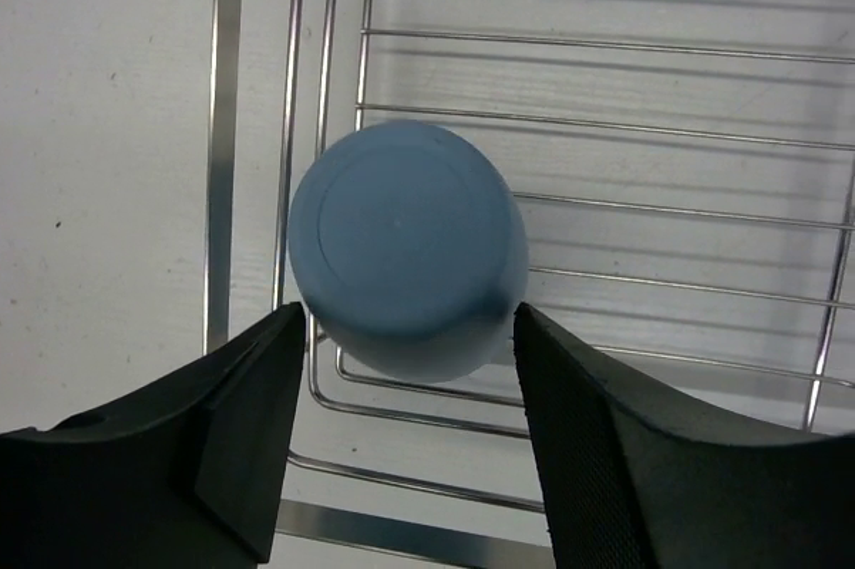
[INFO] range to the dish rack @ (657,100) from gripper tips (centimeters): 15.9
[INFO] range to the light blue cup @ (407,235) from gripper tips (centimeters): 2.4
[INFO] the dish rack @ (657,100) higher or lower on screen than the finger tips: higher
